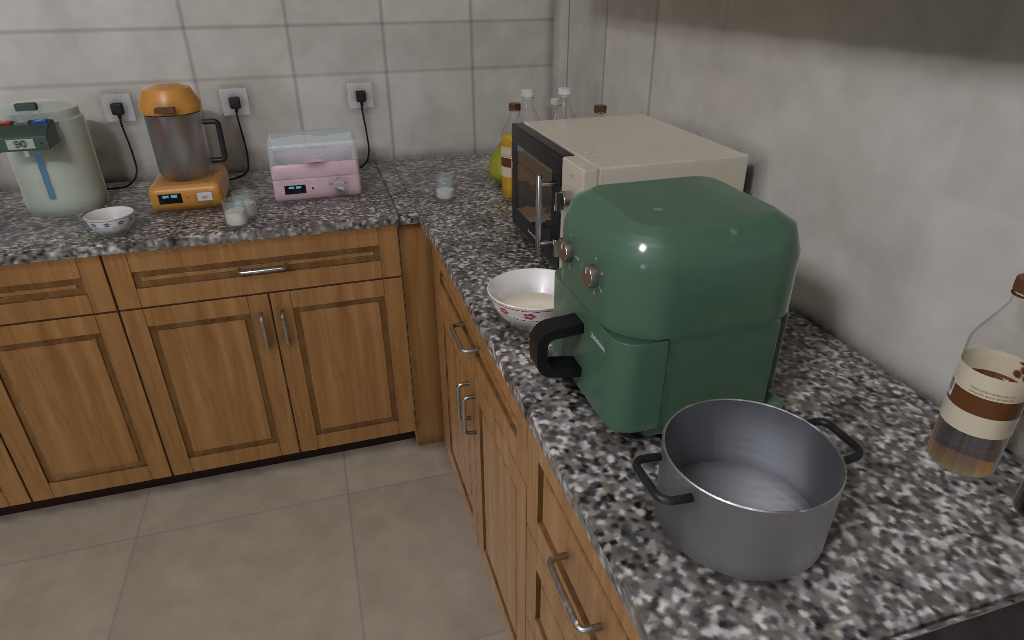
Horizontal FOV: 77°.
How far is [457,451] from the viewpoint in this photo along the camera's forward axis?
1.854 m

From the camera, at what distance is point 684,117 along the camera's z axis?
1553mm

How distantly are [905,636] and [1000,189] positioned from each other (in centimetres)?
59.3

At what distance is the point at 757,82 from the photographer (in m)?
1.284

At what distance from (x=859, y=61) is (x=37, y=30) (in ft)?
7.026

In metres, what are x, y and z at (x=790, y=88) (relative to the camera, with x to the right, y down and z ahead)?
(0.521, -0.433, 1.198)

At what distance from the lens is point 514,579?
1.327 m

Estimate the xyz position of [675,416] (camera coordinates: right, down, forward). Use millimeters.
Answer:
(203, 120, 793)

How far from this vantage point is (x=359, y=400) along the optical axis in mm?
2034

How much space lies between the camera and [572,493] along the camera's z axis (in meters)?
0.826

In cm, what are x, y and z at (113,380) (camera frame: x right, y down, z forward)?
(-110.8, 16.8, 178.0)

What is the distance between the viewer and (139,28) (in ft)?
6.300

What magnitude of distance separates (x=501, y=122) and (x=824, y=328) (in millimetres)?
1517

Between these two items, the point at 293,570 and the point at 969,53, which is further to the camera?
the point at 293,570

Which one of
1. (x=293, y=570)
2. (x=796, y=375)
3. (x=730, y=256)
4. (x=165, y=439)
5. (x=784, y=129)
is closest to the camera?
(x=730, y=256)

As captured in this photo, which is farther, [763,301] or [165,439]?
[165,439]

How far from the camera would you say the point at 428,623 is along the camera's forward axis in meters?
1.600

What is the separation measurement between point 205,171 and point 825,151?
5.272ft

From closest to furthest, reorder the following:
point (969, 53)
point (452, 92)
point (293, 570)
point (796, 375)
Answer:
1. point (969, 53)
2. point (796, 375)
3. point (293, 570)
4. point (452, 92)

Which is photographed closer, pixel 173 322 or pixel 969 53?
pixel 969 53

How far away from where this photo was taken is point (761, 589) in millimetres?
691

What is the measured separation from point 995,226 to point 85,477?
2235 millimetres

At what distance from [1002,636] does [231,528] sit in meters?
1.855
